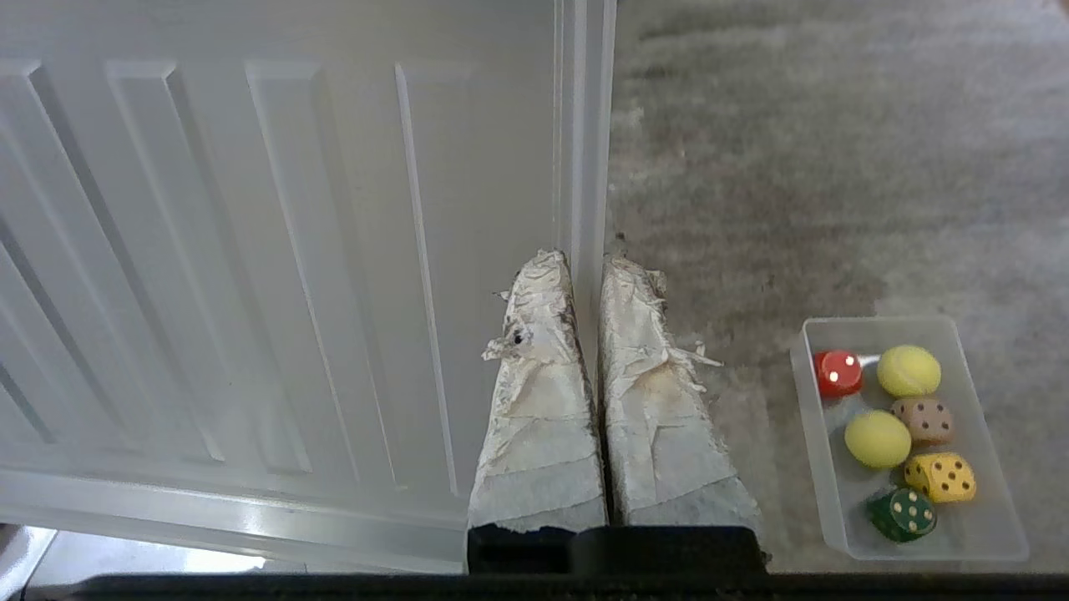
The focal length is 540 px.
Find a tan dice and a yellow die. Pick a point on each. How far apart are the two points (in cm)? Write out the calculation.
Tan dice: at (922, 411), depth ≈ 62.4 cm
Yellow die: at (940, 477), depth ≈ 59.6 cm
Offset across the image ≈ 6.7 cm
Depth offset = 62.4 − 59.6 = 2.8 cm
Straight-line distance = √(offset across the image² + depth offset²) = √(6.7² + 2.8²) = 7.3 cm
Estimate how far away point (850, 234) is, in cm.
77.9
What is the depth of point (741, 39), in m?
0.95
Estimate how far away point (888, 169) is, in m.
0.82
